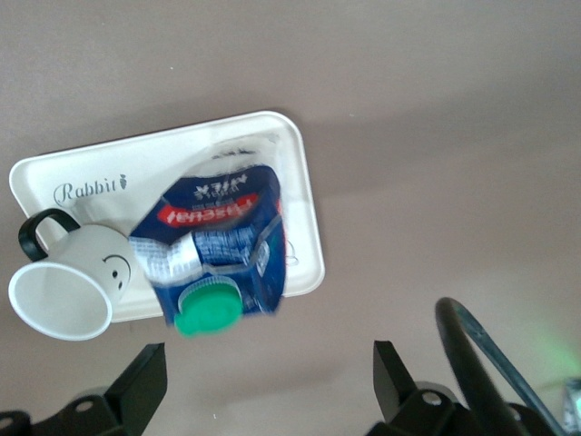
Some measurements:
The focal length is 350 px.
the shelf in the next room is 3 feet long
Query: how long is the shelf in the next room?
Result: the shelf in the next room is 3 feet long.
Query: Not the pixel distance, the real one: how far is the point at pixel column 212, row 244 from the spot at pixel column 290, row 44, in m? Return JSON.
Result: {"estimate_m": 0.224}
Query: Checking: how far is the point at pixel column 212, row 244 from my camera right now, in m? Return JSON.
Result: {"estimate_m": 0.174}
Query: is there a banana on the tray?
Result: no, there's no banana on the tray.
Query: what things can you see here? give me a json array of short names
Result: ["white tray", "mug", "blue bottle", "black gripper parts", "dark curved cable"]
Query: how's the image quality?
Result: a bit soft and grainy
